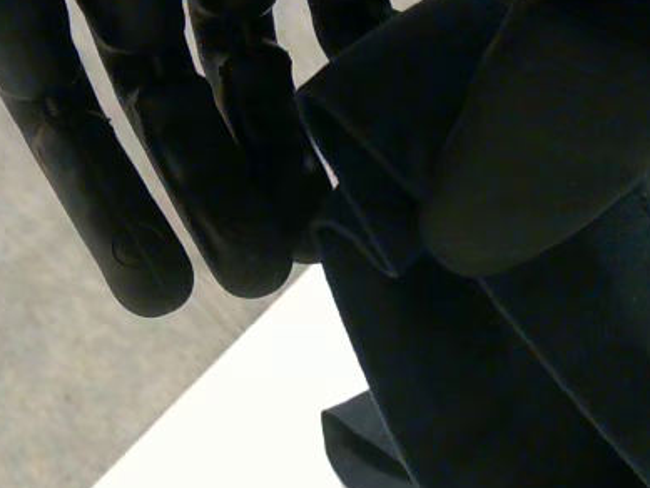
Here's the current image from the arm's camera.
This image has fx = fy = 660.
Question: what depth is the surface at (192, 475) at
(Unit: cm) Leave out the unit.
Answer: 63.2

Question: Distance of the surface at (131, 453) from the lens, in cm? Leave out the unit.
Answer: 78.5

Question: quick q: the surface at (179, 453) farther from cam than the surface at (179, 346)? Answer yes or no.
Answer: no

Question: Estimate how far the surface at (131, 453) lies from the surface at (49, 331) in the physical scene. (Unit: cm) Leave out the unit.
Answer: 17.8

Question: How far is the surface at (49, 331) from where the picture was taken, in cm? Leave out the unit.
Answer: 76.6

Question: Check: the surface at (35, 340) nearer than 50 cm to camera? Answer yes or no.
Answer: no

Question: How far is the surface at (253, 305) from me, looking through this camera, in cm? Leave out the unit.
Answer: 88.1

